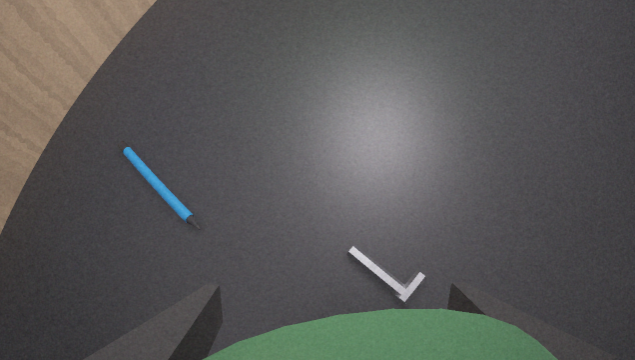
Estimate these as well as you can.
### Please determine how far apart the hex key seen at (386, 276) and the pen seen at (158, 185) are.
193 millimetres.

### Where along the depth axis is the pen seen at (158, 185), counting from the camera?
262 millimetres.

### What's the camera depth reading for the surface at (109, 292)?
241 millimetres.

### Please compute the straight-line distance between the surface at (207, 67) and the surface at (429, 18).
230 millimetres.

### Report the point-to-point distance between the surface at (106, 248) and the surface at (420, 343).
302 millimetres.

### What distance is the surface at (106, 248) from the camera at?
256 millimetres.

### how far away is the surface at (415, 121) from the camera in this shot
262 millimetres.

